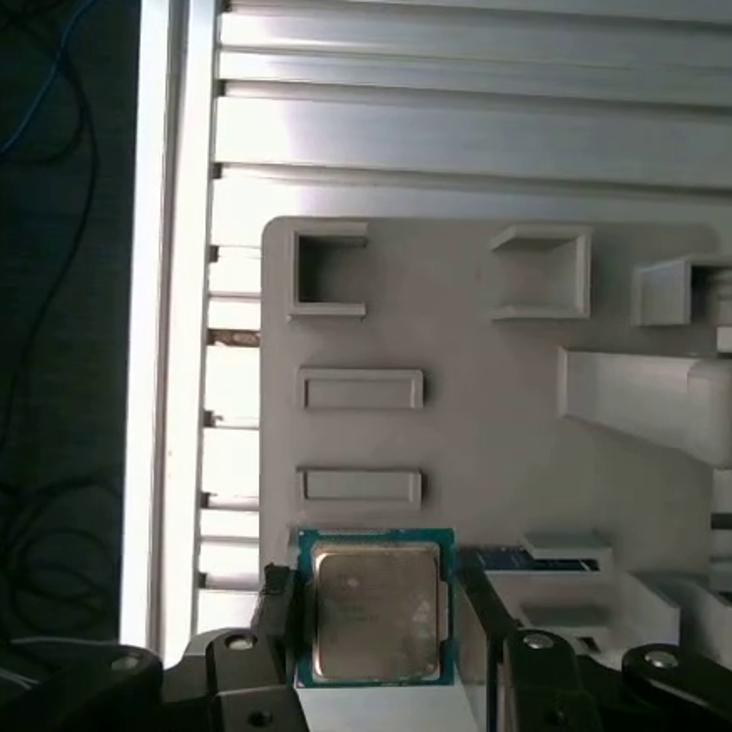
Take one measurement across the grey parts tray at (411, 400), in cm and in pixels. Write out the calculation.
Actual size ≈ 15.3 cm
Opposite edges: (483, 543), (490, 220)
Apparent size = √((490 - 483)² + (543 - 220)²) = 323 px
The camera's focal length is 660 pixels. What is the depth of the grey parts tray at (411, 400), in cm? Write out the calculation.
Depth = focal length · actual size / apparent size = 660 · 15.3 / 323 = 31.3 cm
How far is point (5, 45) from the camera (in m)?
1.127
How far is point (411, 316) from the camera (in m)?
0.312
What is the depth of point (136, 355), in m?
0.317
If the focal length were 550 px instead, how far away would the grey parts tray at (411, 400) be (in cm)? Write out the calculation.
Depth = focal length · actual size / apparent size = 550 · 15.3 / 323 = 26.1 cm
